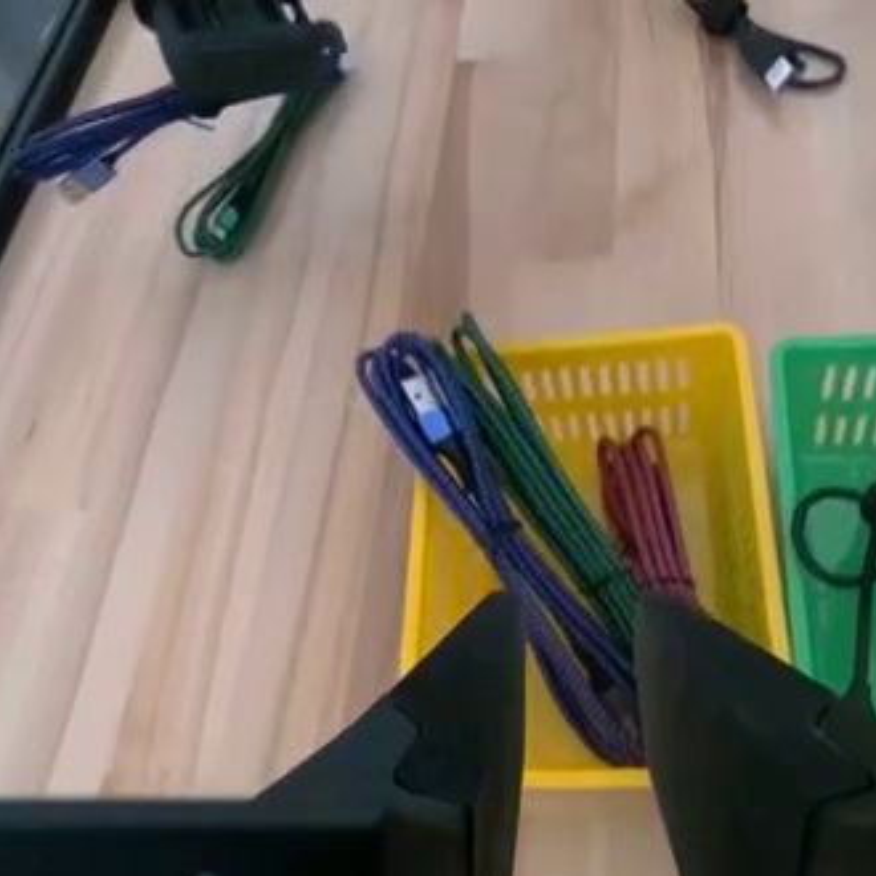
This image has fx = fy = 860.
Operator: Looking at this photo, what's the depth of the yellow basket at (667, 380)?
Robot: approx. 30.6 cm
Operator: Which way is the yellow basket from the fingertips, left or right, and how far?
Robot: right: 4.6 cm
